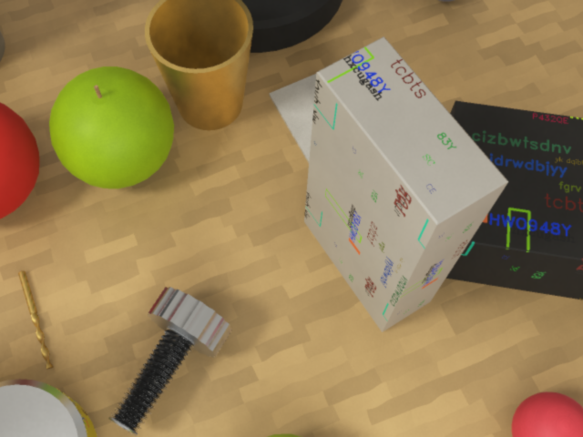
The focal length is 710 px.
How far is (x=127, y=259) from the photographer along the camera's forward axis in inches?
18.18

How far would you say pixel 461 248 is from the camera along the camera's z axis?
0.363 metres

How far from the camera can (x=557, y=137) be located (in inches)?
17.05

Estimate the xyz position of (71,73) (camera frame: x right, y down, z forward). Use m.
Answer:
(-0.163, -0.108, 0.521)

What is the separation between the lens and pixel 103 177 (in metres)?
0.438

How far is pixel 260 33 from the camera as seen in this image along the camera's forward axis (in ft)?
1.658

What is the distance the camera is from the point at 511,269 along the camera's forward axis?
430 mm

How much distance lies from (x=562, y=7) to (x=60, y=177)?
0.395 m

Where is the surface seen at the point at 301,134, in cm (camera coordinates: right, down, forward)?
(0.7, -5.9, 49.9)

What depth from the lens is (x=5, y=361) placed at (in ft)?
1.420

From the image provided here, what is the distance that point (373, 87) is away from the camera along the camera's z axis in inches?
12.50

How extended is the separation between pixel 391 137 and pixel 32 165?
247 millimetres

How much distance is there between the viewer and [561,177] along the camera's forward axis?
1.384ft

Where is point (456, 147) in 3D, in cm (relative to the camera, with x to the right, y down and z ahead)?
(7.0, -3.0, 30.6)

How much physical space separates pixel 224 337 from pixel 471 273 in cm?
15.8

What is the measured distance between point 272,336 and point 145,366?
0.266 feet

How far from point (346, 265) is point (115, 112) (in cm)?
16.8
